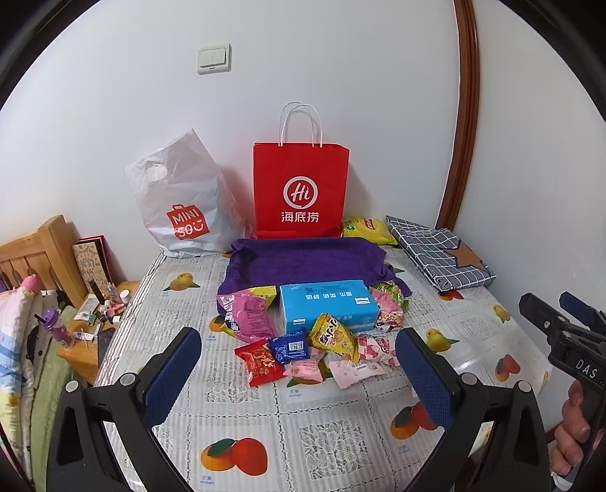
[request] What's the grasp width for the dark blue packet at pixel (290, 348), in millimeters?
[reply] roughly 55 millimeters
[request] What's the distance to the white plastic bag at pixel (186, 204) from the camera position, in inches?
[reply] Somewhere near 18.6 inches.
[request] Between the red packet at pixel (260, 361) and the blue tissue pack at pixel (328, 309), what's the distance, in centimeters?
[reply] About 13.2 centimeters, straight-line.
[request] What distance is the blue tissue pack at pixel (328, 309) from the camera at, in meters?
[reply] Its depth is about 0.356 meters.
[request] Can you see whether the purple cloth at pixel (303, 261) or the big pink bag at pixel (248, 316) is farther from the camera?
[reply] The farther one is the purple cloth.
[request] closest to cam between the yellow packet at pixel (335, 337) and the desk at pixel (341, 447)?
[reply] Pretty sure it's the desk.
